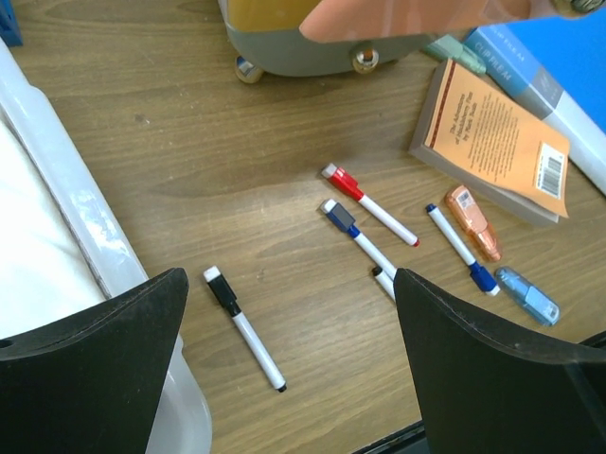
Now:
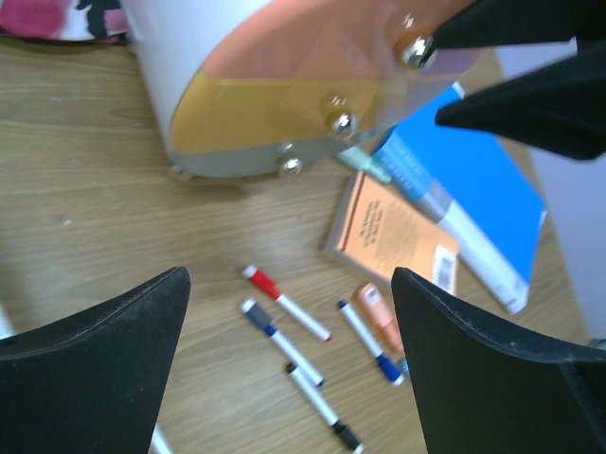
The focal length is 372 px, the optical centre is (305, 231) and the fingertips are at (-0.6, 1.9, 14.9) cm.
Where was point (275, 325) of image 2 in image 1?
[358, 228]
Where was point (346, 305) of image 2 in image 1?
[435, 210]
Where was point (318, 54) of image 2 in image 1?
out of view
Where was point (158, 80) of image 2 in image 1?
out of view
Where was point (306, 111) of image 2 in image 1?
out of view
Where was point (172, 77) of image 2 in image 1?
out of view
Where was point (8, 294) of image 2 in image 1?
[102, 191]
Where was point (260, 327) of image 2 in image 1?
[343, 229]
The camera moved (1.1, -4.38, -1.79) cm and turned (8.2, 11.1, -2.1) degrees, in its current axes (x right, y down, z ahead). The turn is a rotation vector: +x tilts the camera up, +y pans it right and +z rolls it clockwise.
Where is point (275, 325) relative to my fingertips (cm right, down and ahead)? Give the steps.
Same point in image 1: (358, 228)
Lens distortion: small
With the camera's turn undone = (358, 228) rotated by (-8.2, -11.1, 2.1) degrees = (285, 282)
Disparity in y = 282 - 325 = -43 px
Pixels from centre = 282 - 231 = 51 px
Depth = (focal length * move down - pixels from centre * move ahead) / disparity = (372 * (-4.38) - 51 * (-1.79)) / (-43) = (-1629.36 - (-91.29)) / (-43) = -1538.07 / (-43) = 35.8 cm
Right of the camera = (x - centre x) * depth / focal length = (275 - 305) * 35.8 / 372 = -2.9 cm
Down from the camera = (y - centre y) * depth / focal length = (325 - 231) * 35.8 / 372 = 9.0 cm
Offset = (right, down, depth) - fingertips = (-2.9, 9.0, 35.8) - (-0.6, 1.9, 14.9) = (-2.3, 7.1, 20.9) cm
Between the fingers? no
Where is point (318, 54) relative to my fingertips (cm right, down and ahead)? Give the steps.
Same point in image 1: out of view, so can't triangulate
Depth: about 18.1 cm
Right of the camera = (x - centre x) * depth / focal length = (318 - 305) * 18.1 / 372 = 0.6 cm
Down from the camera = (y - centre y) * depth / focal length = (54 - 231) * 18.1 / 372 = -8.6 cm
Offset = (right, down, depth) - fingertips = (0.6, -8.6, 18.1) - (-0.6, 1.9, 14.9) = (1.2, -10.5, 3.2) cm
Between the fingers? no
